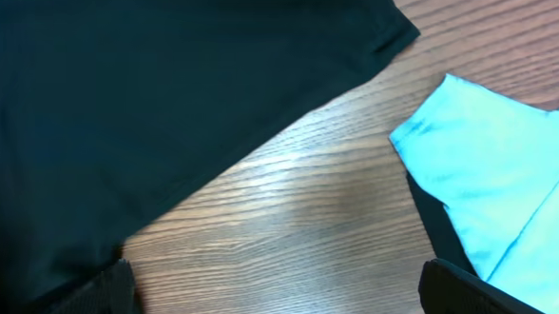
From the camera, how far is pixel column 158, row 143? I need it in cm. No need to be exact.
Roughly 30 cm
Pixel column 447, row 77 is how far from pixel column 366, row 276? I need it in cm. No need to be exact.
Roughly 18 cm
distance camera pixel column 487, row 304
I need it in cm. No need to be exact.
Roughly 7 cm
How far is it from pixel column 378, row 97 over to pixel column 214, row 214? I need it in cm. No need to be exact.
Roughly 19 cm
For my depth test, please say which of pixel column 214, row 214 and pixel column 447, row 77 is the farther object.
Pixel column 214, row 214
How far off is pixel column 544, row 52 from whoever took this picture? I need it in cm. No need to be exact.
Roughly 25 cm
